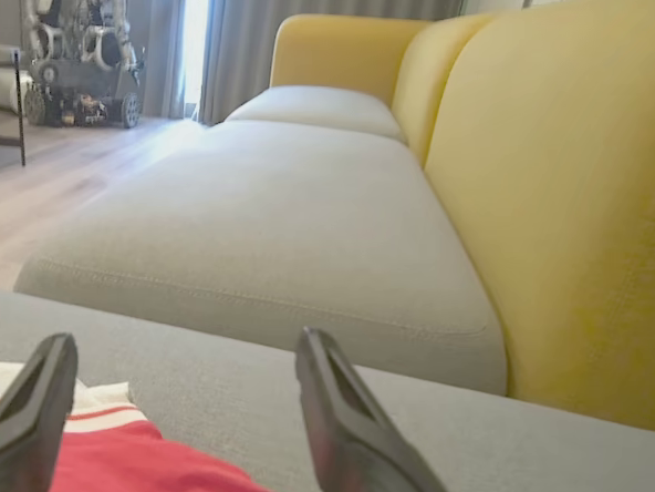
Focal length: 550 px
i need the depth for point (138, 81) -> about 329.9cm
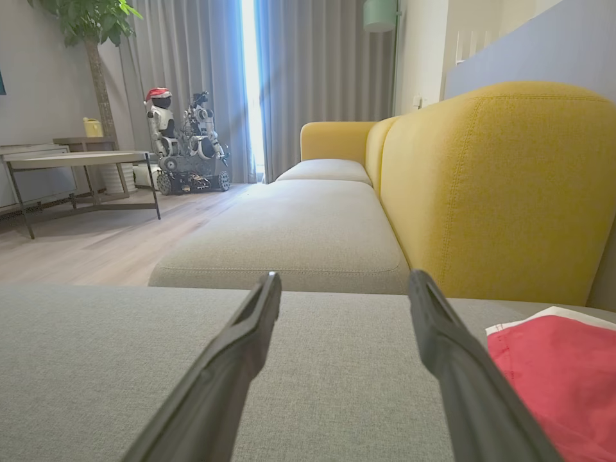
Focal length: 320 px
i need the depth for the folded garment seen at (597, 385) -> about 20.0cm
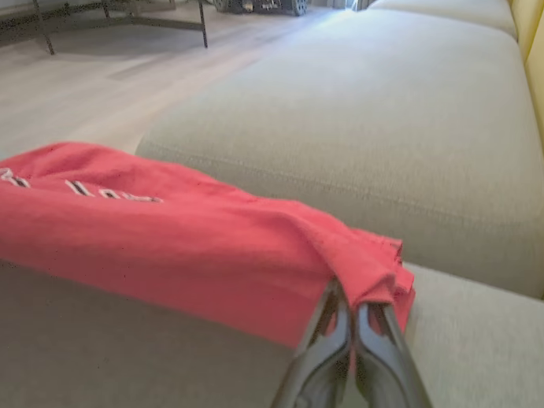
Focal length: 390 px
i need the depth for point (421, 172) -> about 43.5cm
